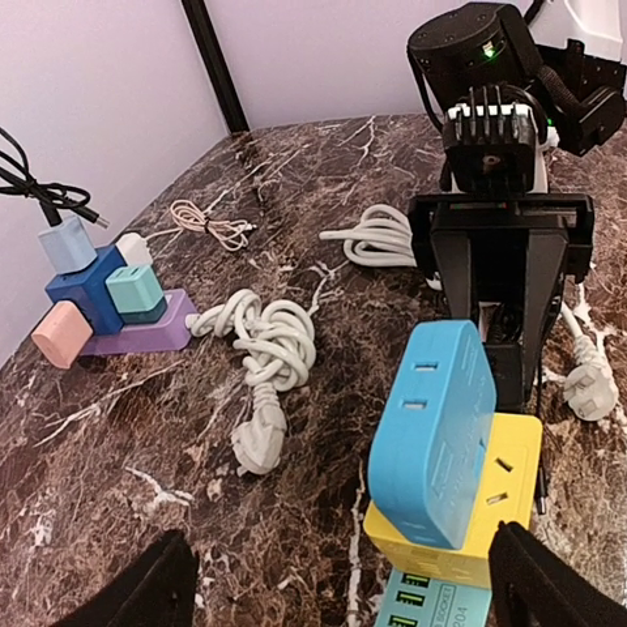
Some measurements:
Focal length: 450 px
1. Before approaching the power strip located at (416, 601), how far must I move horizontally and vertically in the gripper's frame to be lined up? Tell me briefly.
Shift 1.3 in right and 3.9 in down.
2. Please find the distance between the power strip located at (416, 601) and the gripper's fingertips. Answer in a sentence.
The gap from the gripper tips to the power strip located at (416, 601) is around 4.5 in.
